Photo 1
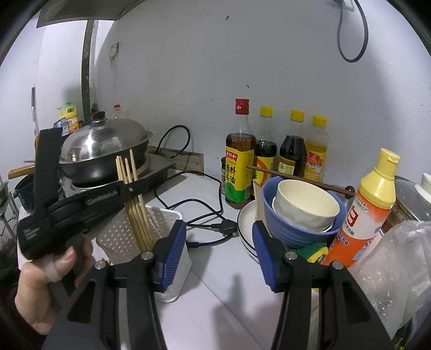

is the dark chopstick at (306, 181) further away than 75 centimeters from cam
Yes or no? No
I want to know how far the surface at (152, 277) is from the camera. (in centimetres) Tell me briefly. I'd estimate 6.5 centimeters.
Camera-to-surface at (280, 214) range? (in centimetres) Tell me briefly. I'd say 24.0 centimeters.
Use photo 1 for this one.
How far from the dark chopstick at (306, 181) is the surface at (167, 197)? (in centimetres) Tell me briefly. roughly 36.8 centimeters
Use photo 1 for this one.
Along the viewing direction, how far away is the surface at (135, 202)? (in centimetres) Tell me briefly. The depth is 22.7 centimeters.
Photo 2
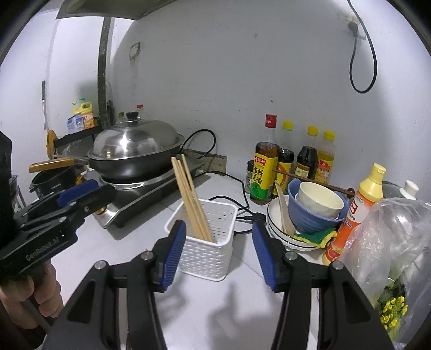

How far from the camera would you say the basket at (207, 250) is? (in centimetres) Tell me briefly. The basket at (207, 250) sits about 22.9 centimeters away.
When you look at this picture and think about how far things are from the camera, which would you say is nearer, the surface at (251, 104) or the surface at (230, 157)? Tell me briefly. The surface at (251, 104) sits closer.
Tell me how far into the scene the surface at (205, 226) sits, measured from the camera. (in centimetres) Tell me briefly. I'd estimate 29.0 centimeters.
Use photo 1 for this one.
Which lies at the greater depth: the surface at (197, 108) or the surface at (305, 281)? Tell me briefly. The more distant is the surface at (197, 108).
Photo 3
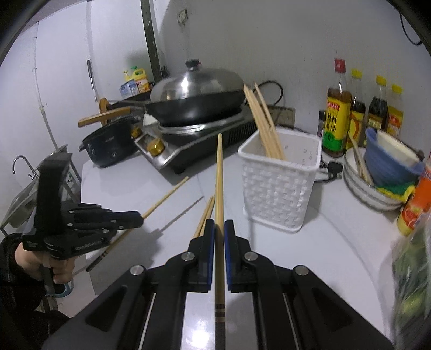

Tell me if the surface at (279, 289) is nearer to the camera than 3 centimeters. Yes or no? No
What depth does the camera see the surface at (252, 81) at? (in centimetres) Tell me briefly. That's 56.7 centimeters.
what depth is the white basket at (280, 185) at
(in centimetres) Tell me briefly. Estimated at 18.9 centimeters.
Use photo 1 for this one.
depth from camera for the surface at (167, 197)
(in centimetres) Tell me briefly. The depth is 46.7 centimeters.
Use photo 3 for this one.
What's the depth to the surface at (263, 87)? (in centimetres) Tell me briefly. About 54.6 centimeters from the camera.
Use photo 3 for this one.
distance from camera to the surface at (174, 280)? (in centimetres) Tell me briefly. 6.1 centimeters from the camera.
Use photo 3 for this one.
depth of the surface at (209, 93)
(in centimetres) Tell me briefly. Approximately 33.3 centimeters.
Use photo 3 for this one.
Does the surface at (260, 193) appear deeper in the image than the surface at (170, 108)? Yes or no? No
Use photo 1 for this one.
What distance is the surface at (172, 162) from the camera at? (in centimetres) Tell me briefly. The camera is 49.3 centimeters from the surface at (172, 162).
